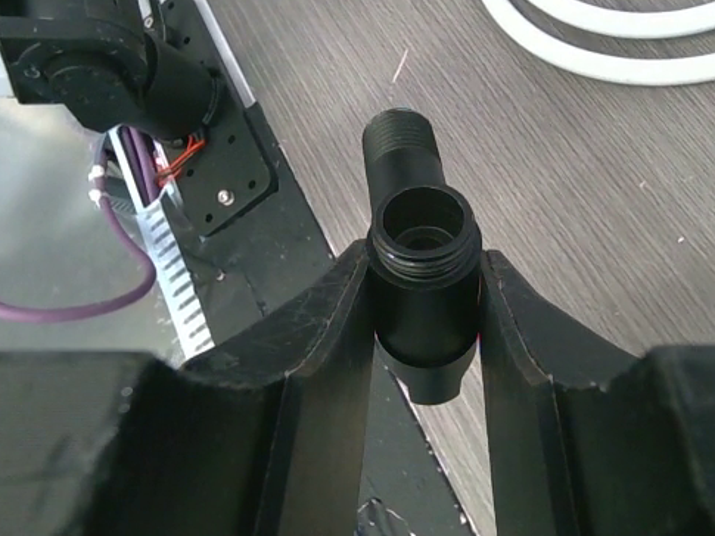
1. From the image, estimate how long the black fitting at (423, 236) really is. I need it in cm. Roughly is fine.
around 8 cm
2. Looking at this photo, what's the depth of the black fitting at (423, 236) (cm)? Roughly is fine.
around 13 cm
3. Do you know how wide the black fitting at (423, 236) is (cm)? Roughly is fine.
around 2 cm
